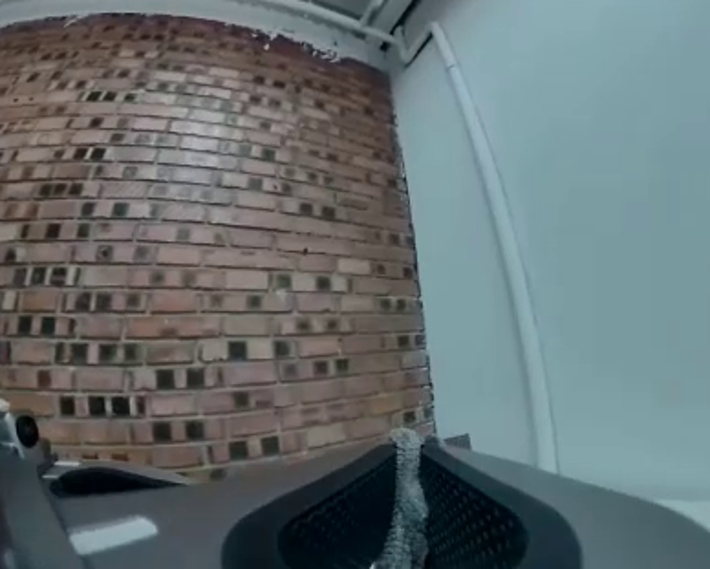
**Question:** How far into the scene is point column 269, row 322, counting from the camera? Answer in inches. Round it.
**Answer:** 27 inches.

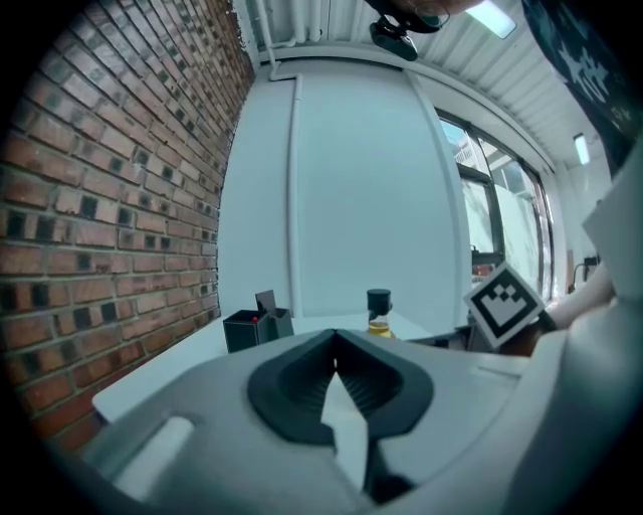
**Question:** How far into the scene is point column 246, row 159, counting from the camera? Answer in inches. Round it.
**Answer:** 26 inches.

